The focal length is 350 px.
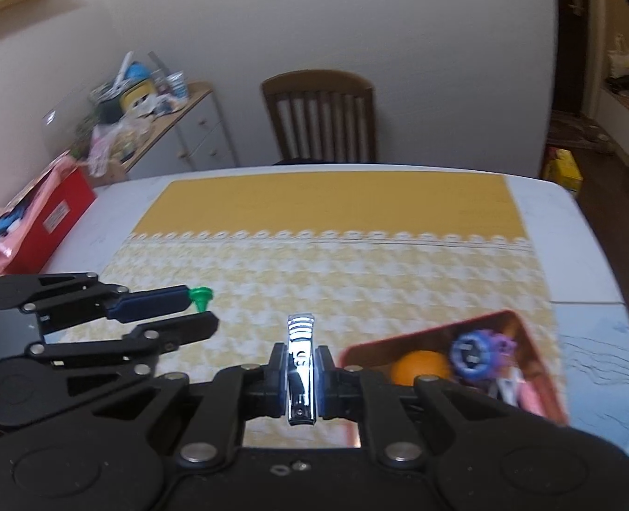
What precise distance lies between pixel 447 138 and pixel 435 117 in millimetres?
101

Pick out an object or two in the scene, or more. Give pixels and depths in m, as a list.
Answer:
- blue-purple round toy (473, 350): 0.281 m
- red box (380, 343): 0.299 m
- wooden chair (321, 119): 1.195 m
- shiny metal nail clipper (300, 364): 0.120 m
- pawn (200, 297): 0.207 m
- yellow-and-white tablecloth (333, 257): 0.467 m

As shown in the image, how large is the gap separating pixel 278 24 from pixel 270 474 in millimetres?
1265

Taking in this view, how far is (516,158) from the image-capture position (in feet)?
3.861

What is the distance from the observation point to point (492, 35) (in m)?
0.870

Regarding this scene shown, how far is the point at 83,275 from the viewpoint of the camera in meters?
0.180

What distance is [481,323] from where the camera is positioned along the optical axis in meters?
0.299

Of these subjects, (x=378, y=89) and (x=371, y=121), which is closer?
(x=371, y=121)

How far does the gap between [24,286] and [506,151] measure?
4.734 ft

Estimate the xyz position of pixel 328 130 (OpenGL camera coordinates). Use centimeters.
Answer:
(5.1, 45.7, -121.2)

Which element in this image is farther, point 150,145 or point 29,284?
point 150,145

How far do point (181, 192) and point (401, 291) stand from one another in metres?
0.489

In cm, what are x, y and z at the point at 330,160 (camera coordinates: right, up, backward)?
(6.3, 36.1, -128.1)

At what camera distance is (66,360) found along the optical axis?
12.0 centimetres

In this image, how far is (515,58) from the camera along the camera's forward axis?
90.5 centimetres

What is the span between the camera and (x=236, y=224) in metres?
0.556

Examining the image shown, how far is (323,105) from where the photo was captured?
1158 mm

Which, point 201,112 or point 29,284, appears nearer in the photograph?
point 29,284
